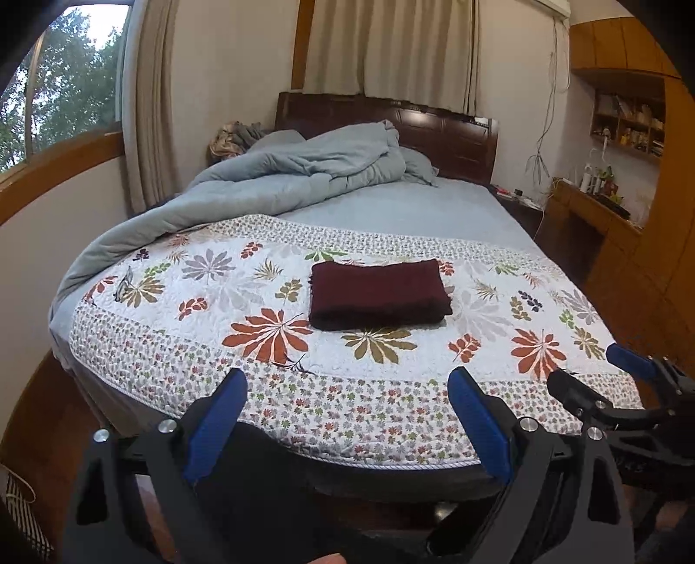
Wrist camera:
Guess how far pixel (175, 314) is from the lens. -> Close to 0.508 meters.
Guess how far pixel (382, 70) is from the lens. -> Close to 1.461 meters.
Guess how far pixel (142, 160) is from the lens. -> Close to 1.301 meters.
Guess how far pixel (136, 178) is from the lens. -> Close to 1.347 meters.
